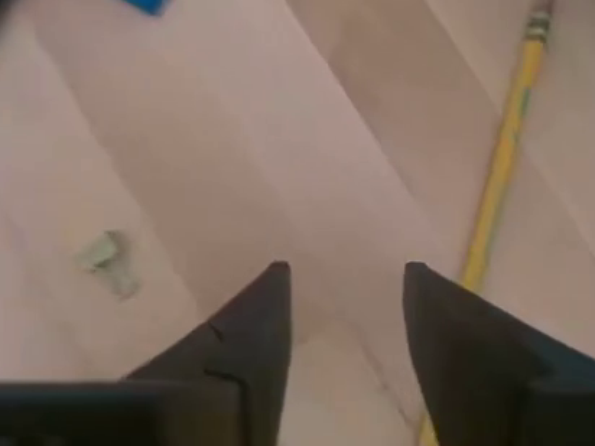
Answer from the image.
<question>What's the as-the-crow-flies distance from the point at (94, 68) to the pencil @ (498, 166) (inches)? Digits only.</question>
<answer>6.5</answer>
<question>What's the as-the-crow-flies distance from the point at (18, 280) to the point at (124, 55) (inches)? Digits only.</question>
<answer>3.9</answer>
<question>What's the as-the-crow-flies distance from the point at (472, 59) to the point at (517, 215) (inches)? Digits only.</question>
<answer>2.5</answer>
